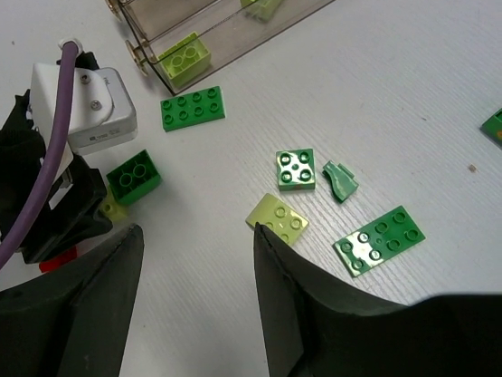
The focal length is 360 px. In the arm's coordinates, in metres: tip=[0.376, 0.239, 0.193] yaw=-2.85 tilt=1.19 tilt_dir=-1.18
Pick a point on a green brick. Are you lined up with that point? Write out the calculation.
Green brick: pixel (394, 232)
Spot straight below the gripper: (252, 267)
Error right in the image ≈ 0.117 m
Error up in the image ≈ 0.024 m
Image right, in the arm's axes = (cos(yaw), sin(yaw)) = (cos(-2.85), sin(-2.85)) = (-0.958, -0.287)
Image up, in the arm's axes = (-sin(yaw), cos(yaw)) = (0.287, -0.958)
Move = error right * image right + error up * image up = 0.117 * (-0.958, -0.287) + 0.024 * (0.287, -0.958) = (-0.105, -0.057) m
Goal = tip + move = (0.376, 0.239) + (-0.105, -0.057) = (0.271, 0.182) m
Length of the move = sqrt((-0.105)^2 + (-0.057)^2) = 0.119 m
Lined up (within 0.02 m)? 0.119 >= 0.02, so no
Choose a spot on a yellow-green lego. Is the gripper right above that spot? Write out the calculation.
Yellow-green lego: pixel (271, 212)
Spot straight below the gripper: (252, 267)
Error right in the image ≈ 0.021 m
Error up in the image ≈ 0.044 m
Image right, in the arm's axes = (cos(yaw), sin(yaw)) = (cos(-2.85), sin(-2.85)) = (-0.958, -0.287)
Image up, in the arm's axes = (-sin(yaw), cos(yaw)) = (0.287, -0.958)
Move = error right * image right + error up * image up = 0.021 * (-0.958, -0.287) + 0.044 * (0.287, -0.958) = (-0.007, -0.048) m
Goal = tip + move = (0.376, 0.239) + (-0.007, -0.048) = (0.369, 0.191) m
Length of the move = sqrt((-0.007)^2 + (-0.048)^2) = 0.049 m
Lined up (within 0.02 m)? 0.049 >= 0.02, so no
